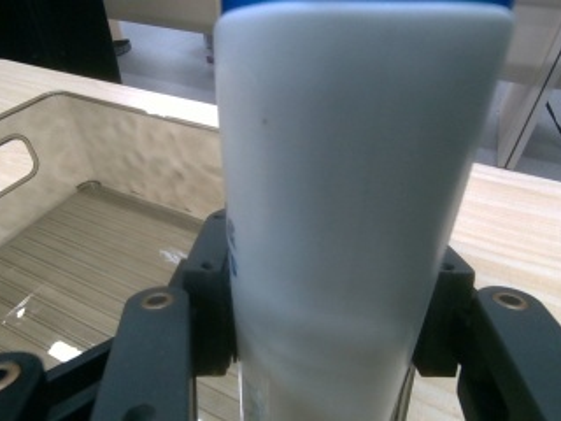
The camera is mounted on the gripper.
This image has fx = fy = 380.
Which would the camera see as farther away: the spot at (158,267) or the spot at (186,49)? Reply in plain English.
Looking at the spot at (158,267) and the spot at (186,49), the one further back is the spot at (186,49).
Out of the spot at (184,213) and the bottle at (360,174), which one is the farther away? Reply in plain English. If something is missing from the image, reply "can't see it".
Comparing the bottle at (360,174) and the spot at (184,213), the more distant object is the spot at (184,213).
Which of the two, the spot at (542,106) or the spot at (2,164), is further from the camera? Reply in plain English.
Of the pair the spot at (542,106) and the spot at (2,164), the one farther out is the spot at (542,106).
